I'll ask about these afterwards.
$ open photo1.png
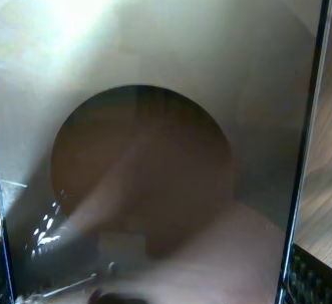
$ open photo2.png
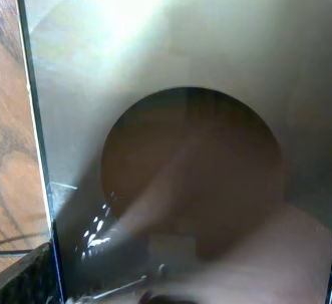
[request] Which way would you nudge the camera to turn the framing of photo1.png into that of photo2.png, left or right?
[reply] left
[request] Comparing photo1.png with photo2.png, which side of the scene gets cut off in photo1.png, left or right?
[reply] left
